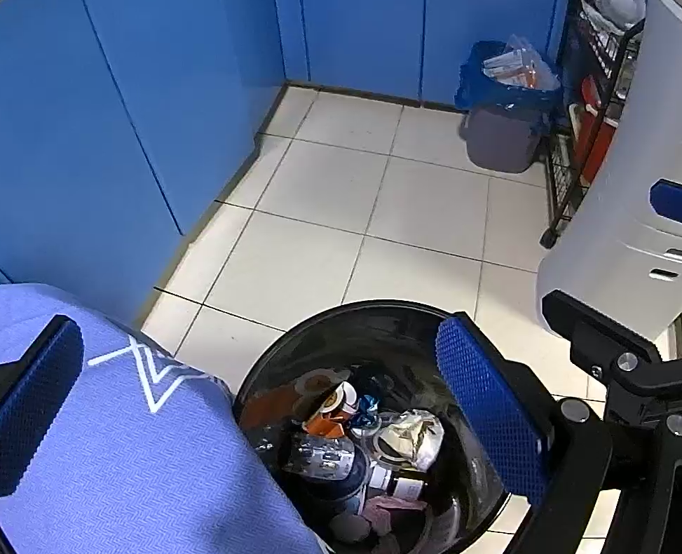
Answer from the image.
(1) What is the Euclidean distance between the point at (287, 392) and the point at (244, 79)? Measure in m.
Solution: about 0.920 meters
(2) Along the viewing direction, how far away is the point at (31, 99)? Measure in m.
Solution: about 0.450 meters
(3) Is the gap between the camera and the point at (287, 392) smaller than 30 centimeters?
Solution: no
